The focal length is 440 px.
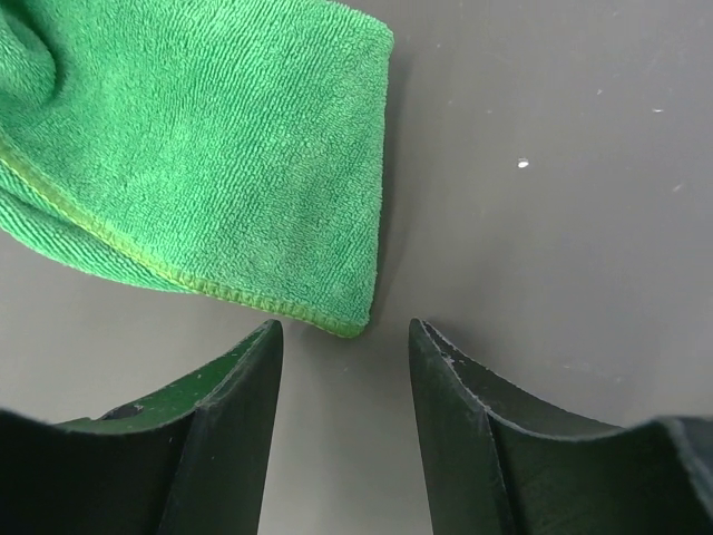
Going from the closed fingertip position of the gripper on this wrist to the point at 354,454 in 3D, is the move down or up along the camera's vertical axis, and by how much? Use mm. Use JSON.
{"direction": "down", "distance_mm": 44}

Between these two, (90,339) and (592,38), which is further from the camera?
(90,339)

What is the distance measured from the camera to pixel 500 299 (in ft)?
0.484

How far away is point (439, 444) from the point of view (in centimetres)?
10.0

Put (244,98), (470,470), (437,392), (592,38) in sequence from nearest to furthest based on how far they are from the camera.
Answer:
(470,470), (437,392), (244,98), (592,38)

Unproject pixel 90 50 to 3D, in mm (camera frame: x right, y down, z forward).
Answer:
(-83, -69, 135)

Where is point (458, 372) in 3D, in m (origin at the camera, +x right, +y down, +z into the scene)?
(0.023, 0.023, 0.097)

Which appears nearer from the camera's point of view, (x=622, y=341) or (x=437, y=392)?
(x=437, y=392)

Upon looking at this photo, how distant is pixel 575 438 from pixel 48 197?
15.6 cm

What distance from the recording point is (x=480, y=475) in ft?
0.226

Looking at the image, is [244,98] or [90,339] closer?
[244,98]

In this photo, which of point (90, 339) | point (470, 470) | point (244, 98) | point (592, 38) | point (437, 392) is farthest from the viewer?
point (90, 339)

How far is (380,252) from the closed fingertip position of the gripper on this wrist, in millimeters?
31

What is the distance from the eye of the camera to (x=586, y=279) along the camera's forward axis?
142 millimetres

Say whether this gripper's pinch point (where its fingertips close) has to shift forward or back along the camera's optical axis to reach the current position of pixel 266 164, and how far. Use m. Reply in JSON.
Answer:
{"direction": "back", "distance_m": 0.019}

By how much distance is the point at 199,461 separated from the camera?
67 millimetres

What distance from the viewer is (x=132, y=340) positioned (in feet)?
0.580

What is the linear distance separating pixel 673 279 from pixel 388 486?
0.379ft

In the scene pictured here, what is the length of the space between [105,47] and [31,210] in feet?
0.183

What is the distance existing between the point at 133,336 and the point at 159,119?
9.0 centimetres

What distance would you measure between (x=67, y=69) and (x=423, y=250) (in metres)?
0.132

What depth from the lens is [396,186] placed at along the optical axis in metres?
0.159

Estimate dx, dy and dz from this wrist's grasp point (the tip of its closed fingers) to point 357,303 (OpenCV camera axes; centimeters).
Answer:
(0.4, -0.9, 0.0)

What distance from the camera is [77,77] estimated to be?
5.49 inches

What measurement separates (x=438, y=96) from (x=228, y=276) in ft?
0.323

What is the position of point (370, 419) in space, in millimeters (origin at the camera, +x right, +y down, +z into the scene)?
(5, 52, 154)

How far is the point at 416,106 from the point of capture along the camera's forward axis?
16.0 cm
